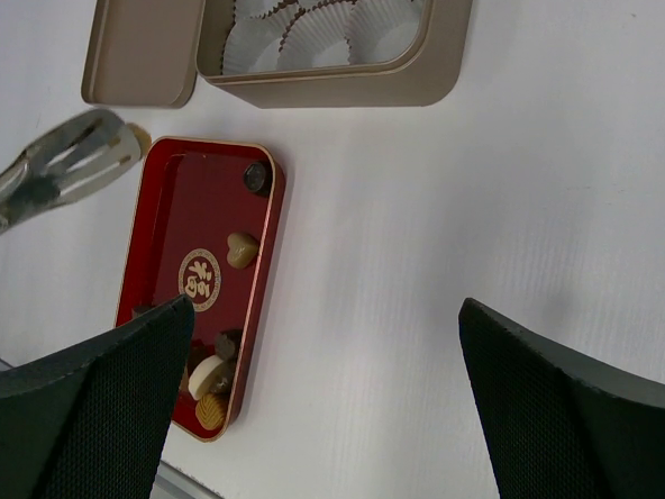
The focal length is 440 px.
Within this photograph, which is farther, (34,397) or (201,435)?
(201,435)

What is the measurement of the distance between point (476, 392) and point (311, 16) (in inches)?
10.89

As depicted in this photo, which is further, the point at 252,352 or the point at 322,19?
the point at 252,352

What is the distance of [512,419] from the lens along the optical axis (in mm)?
106

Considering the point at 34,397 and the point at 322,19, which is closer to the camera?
the point at 34,397

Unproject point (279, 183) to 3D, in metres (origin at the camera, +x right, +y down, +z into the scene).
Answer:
(-0.040, -0.050, 0.333)

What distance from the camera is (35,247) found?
55.9 centimetres

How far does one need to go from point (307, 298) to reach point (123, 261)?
0.781ft

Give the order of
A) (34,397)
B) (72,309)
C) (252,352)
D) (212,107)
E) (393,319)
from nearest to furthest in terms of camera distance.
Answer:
(34,397) < (393,319) < (252,352) < (212,107) < (72,309)

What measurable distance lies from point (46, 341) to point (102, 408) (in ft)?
1.756

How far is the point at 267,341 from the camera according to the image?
342 mm

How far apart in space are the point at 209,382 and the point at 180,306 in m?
0.229

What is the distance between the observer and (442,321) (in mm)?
269

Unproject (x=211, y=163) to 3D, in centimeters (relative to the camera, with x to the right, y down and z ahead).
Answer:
(-10.7, -7.6, 38.8)

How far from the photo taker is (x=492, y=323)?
0.120 metres

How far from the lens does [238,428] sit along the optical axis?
351mm

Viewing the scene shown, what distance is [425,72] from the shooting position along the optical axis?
9.79 inches

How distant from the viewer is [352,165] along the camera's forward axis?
1.023 ft

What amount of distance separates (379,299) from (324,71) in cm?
14.7

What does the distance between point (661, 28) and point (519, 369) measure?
0.718 ft

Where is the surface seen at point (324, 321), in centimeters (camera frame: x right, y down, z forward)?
(-0.6, 5.2, 31.5)

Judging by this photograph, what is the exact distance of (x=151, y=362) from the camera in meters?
0.115

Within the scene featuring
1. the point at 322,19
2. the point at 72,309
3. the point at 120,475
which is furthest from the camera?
the point at 72,309
